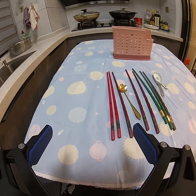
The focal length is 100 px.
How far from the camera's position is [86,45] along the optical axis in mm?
569

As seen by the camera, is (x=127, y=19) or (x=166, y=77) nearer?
(x=166, y=77)

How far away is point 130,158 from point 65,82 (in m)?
0.305

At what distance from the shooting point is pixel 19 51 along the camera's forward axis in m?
0.605

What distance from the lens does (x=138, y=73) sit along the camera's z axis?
0.335 m

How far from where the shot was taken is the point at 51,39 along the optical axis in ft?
2.397

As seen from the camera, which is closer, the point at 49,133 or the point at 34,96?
the point at 49,133

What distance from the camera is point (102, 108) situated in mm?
248

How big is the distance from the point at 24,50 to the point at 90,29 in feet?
2.185

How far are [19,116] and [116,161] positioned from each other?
0.406m

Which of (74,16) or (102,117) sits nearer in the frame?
(102,117)

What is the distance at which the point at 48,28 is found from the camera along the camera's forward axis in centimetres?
71.2

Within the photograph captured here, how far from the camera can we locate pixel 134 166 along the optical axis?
14.7 cm

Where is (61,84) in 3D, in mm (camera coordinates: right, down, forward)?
(-126, -46, 323)

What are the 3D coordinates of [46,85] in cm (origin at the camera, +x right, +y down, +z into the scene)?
(-31.8, -7.4, 55.1)

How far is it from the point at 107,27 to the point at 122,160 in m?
1.034

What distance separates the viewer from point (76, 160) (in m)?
0.167
